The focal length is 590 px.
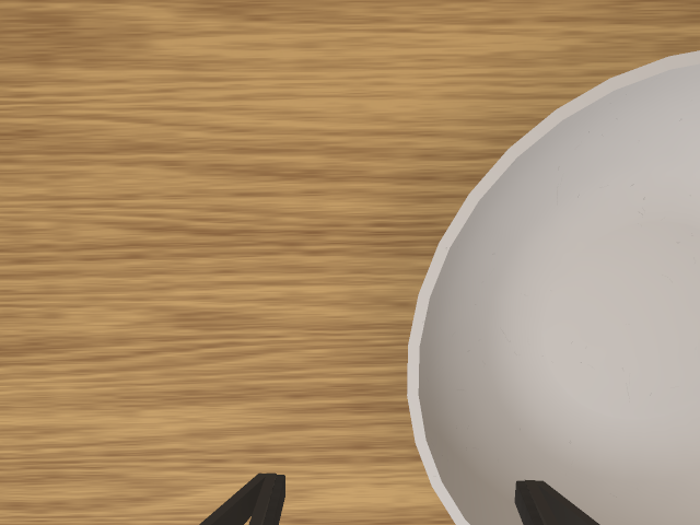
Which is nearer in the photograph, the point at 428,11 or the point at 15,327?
the point at 428,11

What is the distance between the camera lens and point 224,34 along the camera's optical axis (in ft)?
0.562

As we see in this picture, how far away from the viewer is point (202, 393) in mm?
197

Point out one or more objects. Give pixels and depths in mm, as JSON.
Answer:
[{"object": "bowl", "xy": [572, 314], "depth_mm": 188}]

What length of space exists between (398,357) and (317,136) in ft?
0.248

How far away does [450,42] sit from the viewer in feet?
0.566

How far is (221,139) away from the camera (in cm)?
17.8

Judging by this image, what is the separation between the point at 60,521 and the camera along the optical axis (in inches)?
8.17

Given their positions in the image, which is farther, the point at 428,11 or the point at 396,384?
the point at 396,384

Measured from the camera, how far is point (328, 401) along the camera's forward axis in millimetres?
198

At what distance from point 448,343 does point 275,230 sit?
0.063 metres

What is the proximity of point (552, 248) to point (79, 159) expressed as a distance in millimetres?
147

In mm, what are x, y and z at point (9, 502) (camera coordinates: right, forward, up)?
(-118, 206, -83)

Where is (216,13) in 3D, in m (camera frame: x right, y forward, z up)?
(-0.038, 0.170, 0.071)

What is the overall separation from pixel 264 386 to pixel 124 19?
120mm

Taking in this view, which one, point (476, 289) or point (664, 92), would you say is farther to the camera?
point (476, 289)

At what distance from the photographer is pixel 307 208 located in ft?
0.601

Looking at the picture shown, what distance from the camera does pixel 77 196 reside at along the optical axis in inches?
7.15
